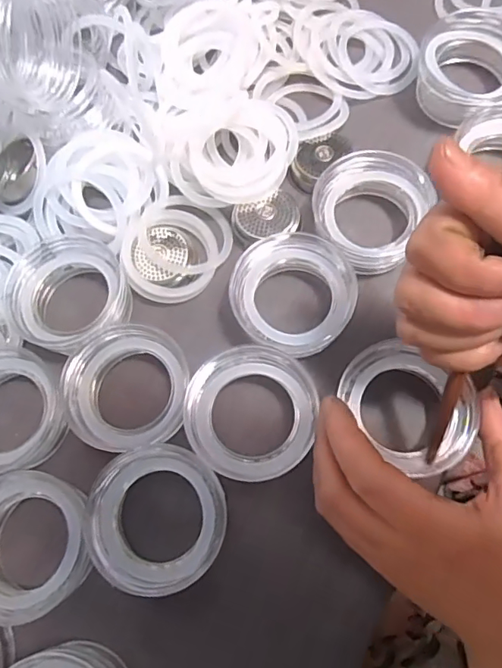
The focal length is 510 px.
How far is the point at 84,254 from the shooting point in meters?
0.31

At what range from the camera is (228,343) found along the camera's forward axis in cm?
30.9

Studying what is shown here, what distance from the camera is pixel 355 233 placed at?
1.052 feet

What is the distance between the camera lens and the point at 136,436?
27.5 cm

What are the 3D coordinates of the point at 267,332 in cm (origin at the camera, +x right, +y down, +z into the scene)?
(0.9, -0.1, 28.5)

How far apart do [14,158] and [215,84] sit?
144 mm

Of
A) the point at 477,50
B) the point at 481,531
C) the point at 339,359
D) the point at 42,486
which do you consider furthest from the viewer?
the point at 477,50

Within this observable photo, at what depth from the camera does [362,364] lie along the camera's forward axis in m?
0.27

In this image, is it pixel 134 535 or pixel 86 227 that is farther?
pixel 86 227

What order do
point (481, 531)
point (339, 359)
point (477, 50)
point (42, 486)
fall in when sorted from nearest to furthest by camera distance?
point (481, 531) → point (42, 486) → point (339, 359) → point (477, 50)

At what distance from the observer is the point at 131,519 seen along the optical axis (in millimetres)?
284

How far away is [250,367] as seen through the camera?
0.28 m

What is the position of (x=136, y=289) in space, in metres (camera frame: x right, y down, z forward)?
(-0.069, -0.027, 0.310)

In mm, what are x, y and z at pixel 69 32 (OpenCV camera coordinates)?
(-114, -188, 322)

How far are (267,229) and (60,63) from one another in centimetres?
16.6

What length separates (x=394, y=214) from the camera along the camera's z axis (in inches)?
12.77

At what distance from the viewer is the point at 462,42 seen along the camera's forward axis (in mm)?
337

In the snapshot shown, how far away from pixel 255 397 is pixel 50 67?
0.24 m

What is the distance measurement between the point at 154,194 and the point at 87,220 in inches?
1.76

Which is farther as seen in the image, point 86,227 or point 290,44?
point 290,44

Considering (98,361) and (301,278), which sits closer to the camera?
(98,361)

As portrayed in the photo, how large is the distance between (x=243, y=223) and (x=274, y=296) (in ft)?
0.16

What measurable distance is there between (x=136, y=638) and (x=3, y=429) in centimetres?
13.6
